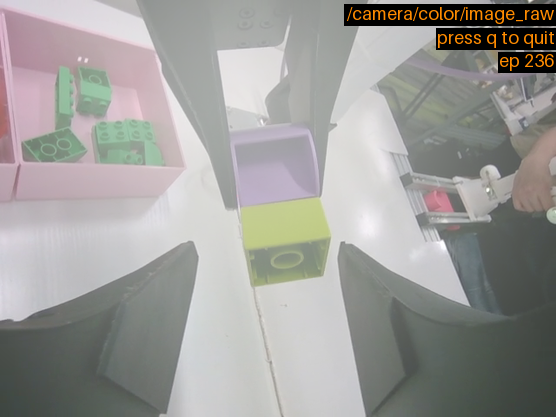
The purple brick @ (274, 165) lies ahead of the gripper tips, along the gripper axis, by 0.9 inches.
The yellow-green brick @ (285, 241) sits 4.8 inches from the camera.
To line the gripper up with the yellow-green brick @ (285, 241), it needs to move 0.3 inches right.
